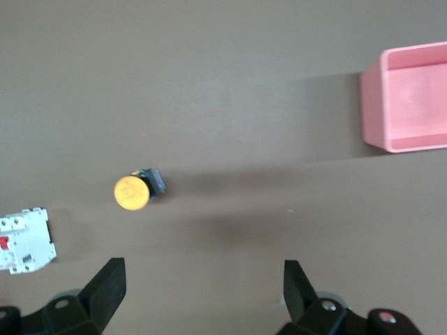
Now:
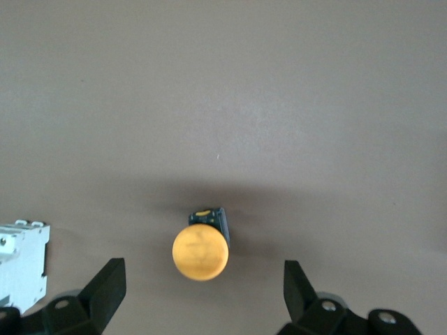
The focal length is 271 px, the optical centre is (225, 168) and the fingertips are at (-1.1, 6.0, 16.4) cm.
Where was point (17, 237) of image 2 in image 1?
[24, 217]
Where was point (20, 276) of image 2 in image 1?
[34, 242]
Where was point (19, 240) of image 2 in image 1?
[26, 219]
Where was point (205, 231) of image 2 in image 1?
[130, 179]
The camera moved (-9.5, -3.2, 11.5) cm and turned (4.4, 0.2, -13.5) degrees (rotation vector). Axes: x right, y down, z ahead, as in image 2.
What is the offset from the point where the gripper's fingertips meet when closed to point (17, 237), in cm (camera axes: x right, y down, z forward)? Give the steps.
Match in image 1: (24, 217)
Lens distortion: small
Without the rotation = (24, 217) rotated by (-4.4, -0.2, 13.5) degrees = (12, 189)
Disparity in y = 189 - 237 = -48 px
Pixels from centre = 189 - 168 = 21 px
Depth = (focal length * move down - pixels from centre * move ahead) / disparity = (271 * (-3.2) - 21 * 11.5) / (-48) = (-867.2 - 241.5) / (-48) = -1108.7 / (-48) = 23.1 cm
Right of the camera: about -18.0 cm
Down from the camera: about 6.0 cm
Offset = (right, down, depth) - fingertips = (-18.0, 6.0, 23.1) - (-1.1, 6.0, 16.4) = (-16.9, 0.0, 6.7) cm
Is that point where the fingertips would close? no
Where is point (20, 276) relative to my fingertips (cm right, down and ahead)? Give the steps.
Match in image 1: (34, 242)
Lens distortion: small
Without the rotation = (34, 242) rotated by (-4.4, -0.2, 13.5) degrees = (14, 217)
Disparity in y = 217 - 276 = -59 px
Pixels from centre = 217 - 168 = 49 px
Depth = (focal length * move down - pixels from centre * move ahead) / disparity = (271 * (-3.2) - 49 * 11.5) / (-59) = (-867.2 - 563.5) / (-59) = -1430.7 / (-59) = 24.2 cm
Right of the camera: about -18.5 cm
Down from the camera: about 9.7 cm
Offset = (right, down, depth) - fingertips = (-18.5, 9.7, 24.2) - (-1.1, 6.0, 16.4) = (-17.4, 3.7, 7.8) cm
Is that point where the fingertips would close? no
